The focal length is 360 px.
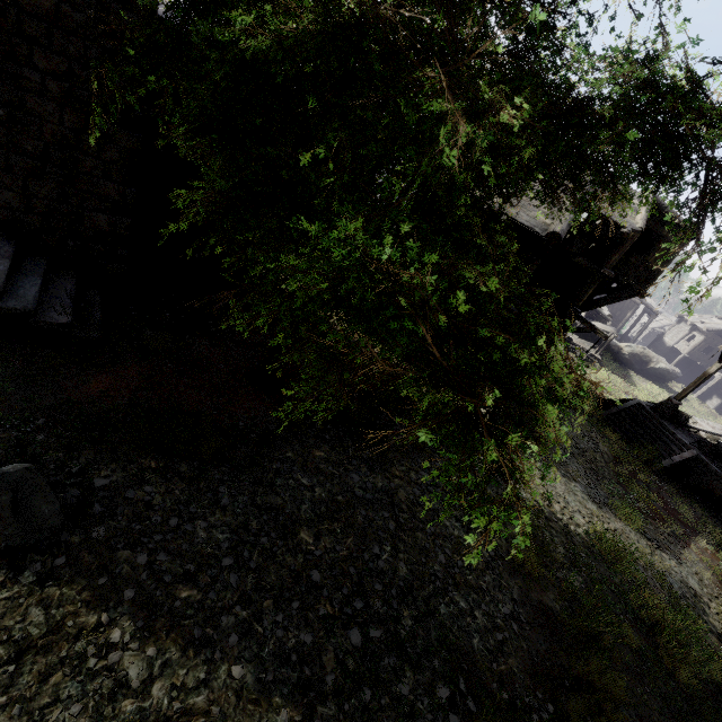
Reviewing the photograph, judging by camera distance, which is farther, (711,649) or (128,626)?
(711,649)

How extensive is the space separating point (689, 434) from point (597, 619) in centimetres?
1843

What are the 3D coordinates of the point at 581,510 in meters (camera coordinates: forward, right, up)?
(11.98, 7.32, -4.96)

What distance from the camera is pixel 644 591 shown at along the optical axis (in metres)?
9.42

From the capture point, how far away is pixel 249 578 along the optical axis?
5.63 m

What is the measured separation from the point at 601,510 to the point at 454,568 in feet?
28.2

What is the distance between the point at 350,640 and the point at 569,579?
605 cm

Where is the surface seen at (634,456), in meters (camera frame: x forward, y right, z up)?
(18.47, 14.00, -4.88)

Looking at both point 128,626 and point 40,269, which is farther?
point 40,269

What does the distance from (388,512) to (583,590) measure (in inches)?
204

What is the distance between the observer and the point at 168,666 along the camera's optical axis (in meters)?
4.39

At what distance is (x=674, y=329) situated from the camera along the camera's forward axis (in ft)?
135

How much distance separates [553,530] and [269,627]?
8.59 metres

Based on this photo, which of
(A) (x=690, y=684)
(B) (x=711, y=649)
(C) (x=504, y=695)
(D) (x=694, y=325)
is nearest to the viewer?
(C) (x=504, y=695)

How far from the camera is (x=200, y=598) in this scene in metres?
5.11

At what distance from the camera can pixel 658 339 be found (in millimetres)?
42375

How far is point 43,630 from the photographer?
4168mm

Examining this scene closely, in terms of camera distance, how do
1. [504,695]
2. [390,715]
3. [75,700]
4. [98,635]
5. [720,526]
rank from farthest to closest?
1. [720,526]
2. [504,695]
3. [390,715]
4. [98,635]
5. [75,700]

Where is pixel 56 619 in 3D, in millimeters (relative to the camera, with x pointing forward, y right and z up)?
(4285, -3609, -3073)

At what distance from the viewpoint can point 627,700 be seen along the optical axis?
6957mm

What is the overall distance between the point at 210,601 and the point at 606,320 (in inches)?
1439

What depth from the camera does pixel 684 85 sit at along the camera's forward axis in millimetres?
3480

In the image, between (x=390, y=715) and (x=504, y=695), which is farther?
(x=504, y=695)
